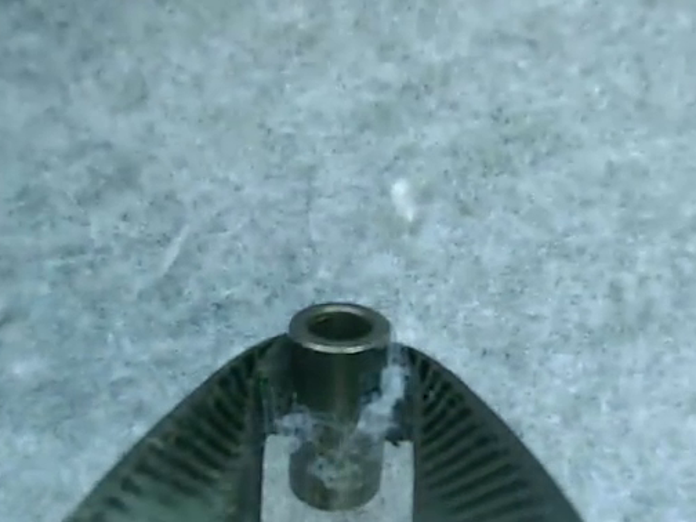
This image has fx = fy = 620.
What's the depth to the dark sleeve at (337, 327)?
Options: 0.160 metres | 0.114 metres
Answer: 0.114 metres
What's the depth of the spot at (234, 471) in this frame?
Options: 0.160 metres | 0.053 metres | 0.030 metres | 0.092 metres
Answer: 0.092 metres
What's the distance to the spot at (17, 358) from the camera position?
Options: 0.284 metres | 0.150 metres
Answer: 0.150 metres
